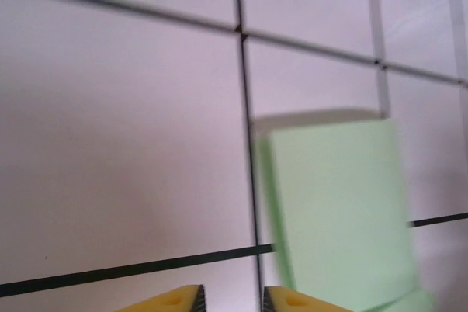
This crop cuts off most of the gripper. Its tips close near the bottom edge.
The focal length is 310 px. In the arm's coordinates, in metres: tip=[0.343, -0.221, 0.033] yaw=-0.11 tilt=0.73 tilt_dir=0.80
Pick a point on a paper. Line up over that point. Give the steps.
Paper: pixel (341, 210)
Spot straight below the gripper: (193, 280)
Offset right in the picture ≈ 0.083 m
Offset up in the picture ≈ 0.028 m
Picture right, in the arm's axes = (cos(yaw), sin(yaw)) = (cos(-0.11), sin(-0.11)) = (0.994, -0.110)
Picture up, in the arm's axes = (-sin(yaw), cos(yaw)) = (0.110, 0.994)
Move = offset right * picture right + offset up * picture up = 0.083 * (0.994, -0.110) + 0.028 * (0.110, 0.994) = (0.086, 0.019) m
Target = tip + move = (0.343, -0.221) + (0.086, 0.019) = (0.429, -0.202) m
Distance to move = sqrt(0.086^2 + 0.019^2) = 0.088 m
Lined up before moving (within 0.02 m)? 0.088 >= 0.02, so no
